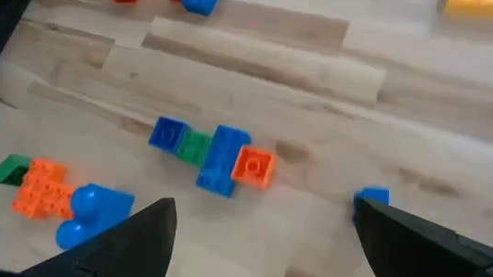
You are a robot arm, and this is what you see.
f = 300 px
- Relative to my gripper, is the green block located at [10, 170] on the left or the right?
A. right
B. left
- B
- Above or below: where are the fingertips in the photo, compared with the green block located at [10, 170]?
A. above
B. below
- B
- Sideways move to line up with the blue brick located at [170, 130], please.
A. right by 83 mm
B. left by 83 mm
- B
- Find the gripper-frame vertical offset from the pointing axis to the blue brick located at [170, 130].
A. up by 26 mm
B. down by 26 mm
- B
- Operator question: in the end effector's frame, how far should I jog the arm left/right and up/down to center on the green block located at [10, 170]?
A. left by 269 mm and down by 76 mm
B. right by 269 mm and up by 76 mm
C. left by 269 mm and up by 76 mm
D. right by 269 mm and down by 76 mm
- A
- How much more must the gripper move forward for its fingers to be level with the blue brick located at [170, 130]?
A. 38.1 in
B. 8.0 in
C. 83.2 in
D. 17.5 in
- B
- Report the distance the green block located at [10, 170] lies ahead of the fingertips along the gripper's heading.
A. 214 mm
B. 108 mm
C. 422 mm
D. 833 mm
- A
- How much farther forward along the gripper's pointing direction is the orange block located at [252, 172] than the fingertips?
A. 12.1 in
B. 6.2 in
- B
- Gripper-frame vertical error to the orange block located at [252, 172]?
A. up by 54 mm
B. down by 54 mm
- B
